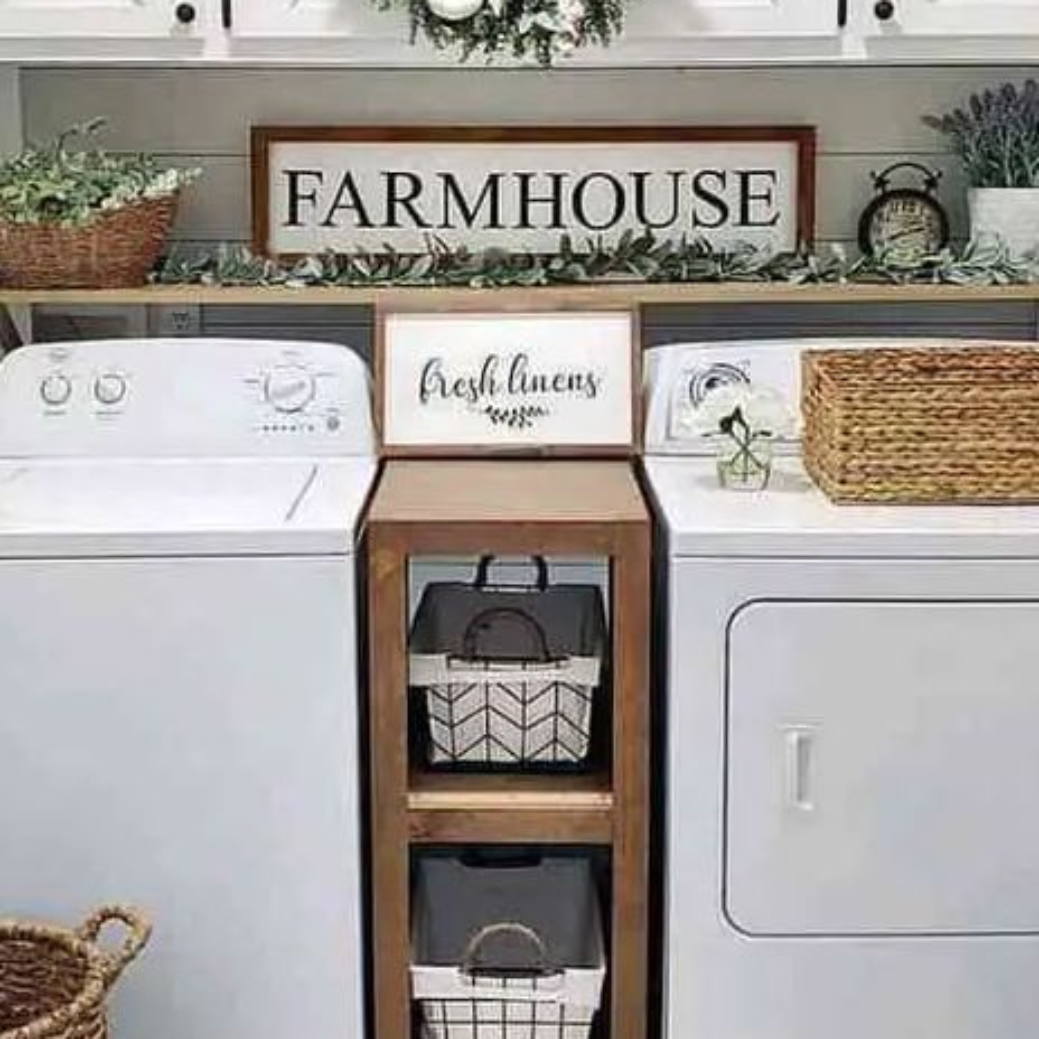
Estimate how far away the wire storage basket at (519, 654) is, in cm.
250.6
